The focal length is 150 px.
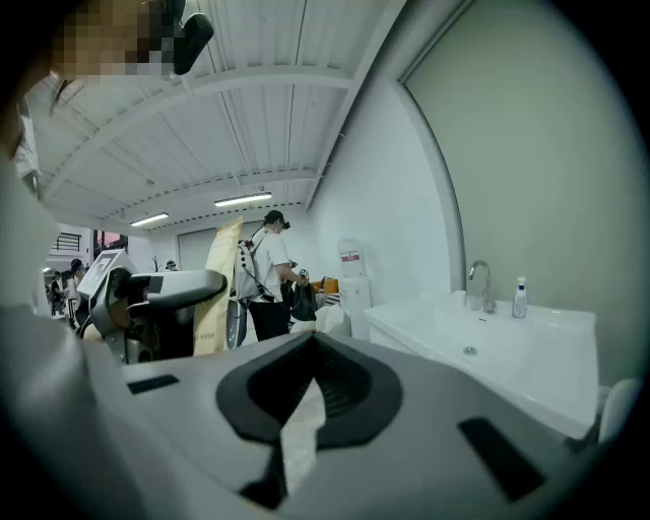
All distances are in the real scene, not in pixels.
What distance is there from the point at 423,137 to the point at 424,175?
279 mm

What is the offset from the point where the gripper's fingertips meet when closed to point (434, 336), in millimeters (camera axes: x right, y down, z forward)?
(441, 244, 368)

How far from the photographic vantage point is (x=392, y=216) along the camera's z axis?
121.9cm

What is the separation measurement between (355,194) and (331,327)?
5.250 ft

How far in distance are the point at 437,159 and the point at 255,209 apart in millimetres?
4434

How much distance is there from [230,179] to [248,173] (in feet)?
1.188

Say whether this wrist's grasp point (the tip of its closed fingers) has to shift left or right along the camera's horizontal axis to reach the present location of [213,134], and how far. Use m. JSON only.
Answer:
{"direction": "left", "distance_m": 1.341}

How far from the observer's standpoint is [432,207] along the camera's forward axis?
824 millimetres

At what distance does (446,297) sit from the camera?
0.773 meters

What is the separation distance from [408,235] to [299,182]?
2867 mm

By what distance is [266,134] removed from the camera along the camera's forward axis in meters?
1.659

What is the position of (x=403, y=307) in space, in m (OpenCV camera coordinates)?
(0.489, 0.284, 0.823)

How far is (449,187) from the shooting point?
780mm

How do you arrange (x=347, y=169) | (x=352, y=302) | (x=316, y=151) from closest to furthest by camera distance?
1. (x=352, y=302)
2. (x=347, y=169)
3. (x=316, y=151)

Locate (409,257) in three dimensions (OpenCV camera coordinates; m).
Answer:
(0.690, -0.014, 1.095)

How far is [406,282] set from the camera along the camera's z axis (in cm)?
115.3

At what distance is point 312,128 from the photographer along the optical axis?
5.543 feet

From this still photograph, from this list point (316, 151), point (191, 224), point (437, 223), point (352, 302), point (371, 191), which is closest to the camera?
point (437, 223)

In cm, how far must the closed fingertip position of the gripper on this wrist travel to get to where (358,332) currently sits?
178.5

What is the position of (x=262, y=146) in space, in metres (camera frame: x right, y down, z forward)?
(-0.850, -1.646, 1.876)

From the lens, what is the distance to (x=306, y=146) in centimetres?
206.8

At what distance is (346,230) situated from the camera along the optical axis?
2213mm

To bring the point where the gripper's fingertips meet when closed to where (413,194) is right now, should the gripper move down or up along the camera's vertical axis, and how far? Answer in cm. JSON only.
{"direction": "up", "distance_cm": 51.5}

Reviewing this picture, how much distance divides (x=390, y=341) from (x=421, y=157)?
113.4 centimetres

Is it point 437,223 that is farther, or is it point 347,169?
point 347,169

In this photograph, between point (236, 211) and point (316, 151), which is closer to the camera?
point (316, 151)

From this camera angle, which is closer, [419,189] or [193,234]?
[419,189]
